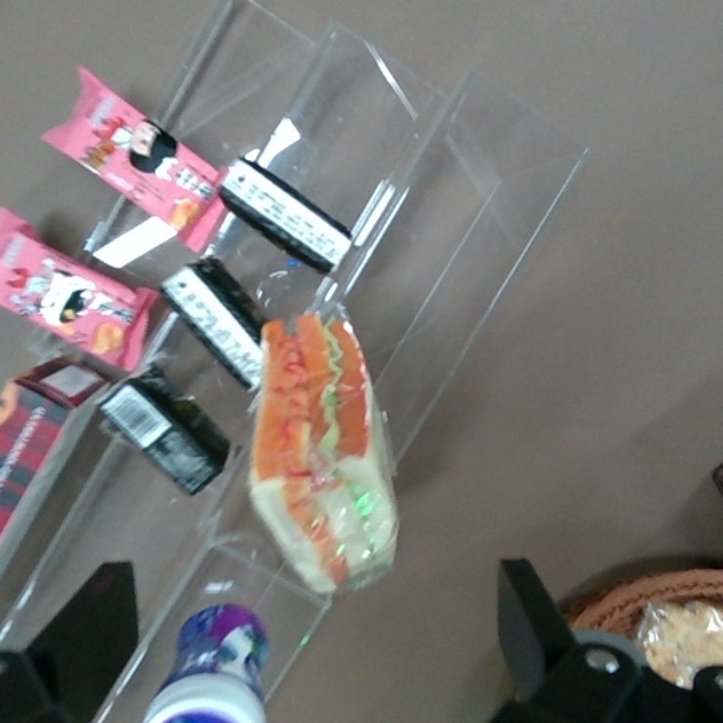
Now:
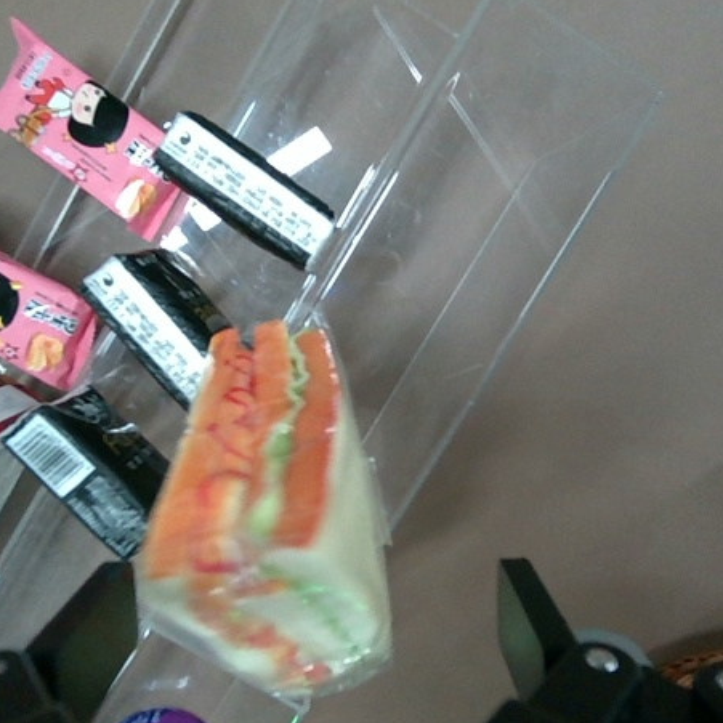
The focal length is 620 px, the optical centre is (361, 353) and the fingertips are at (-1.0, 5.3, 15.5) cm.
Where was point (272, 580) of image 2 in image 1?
[336, 479]
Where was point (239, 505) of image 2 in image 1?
[310, 436]
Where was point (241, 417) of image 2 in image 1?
[298, 382]
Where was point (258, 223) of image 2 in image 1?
[295, 241]
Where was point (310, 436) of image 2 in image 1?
[350, 393]
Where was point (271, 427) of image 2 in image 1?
[322, 388]
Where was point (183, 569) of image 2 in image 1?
[280, 474]
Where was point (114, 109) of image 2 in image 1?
[166, 143]
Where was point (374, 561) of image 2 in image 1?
[389, 483]
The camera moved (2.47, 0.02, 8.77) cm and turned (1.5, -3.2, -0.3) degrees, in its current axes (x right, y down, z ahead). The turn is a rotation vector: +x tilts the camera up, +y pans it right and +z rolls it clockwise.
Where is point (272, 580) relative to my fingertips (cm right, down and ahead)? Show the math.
In image 1: (336, 479)
Lens distortion: small
Without the rotation = (336, 479) rotated by (-1.5, 3.2, 0.3) degrees = (370, 496)
Shift in x = 370 - 272 = 98 px
Pixels from centre = 370 - 361 = 9 px
Depth = (focal length * move right - pixels from centre * move ahead) / shift = (620 * 2.47 - 9 * 8.77) / 98 = (1531.4 - 78.93) / 98 = 1452.47 / 98 = 14.8 cm
Right of the camera = (x - centre x) * depth / focal length = (272 - 361) * 14.8 / 620 = -2.1 cm
Down from the camera = (y - centre y) * depth / focal length = (580 - 353) * 14.8 / 620 = 5.4 cm
From the fingertips = (right, down, depth) - fingertips = (-2.1, 5.4, 14.8) - (-1.0, 5.3, 15.5) = (-1.1, 0.1, -0.7) cm
Would closing now pinch that exact spot? yes
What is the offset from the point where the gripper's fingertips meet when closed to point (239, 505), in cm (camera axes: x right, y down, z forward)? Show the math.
In image 1: (310, 436)
Lens distortion: small
Without the rotation = (310, 436) rotated by (-1.5, 3.2, 0.3) degrees = (344, 452)
Shift in x = 344 - 239 = 105 px
Pixels from centre = 344 - 361 = -17 px
Depth = (focal length * move right - pixels from centre * move ahead) / shift = (620 * 2.47 - (-17) * 8.77) / 105 = (1531.4 - (-149.09)) / 105 = 1680.49 / 105 = 16.0 cm
Right of the camera = (x - centre x) * depth / focal length = (239 - 361) * 16.0 / 620 = -3.1 cm
Down from the camera = (y - centre y) * depth / focal length = (505 - 353) * 16.0 / 620 = 3.9 cm
From the fingertips = (right, down, depth) - fingertips = (-3.1, 3.9, 16.0) - (-1.0, 5.3, 15.5) = (-2.1, -1.4, 0.5) cm
Would closing now pinch that exact spot? maybe
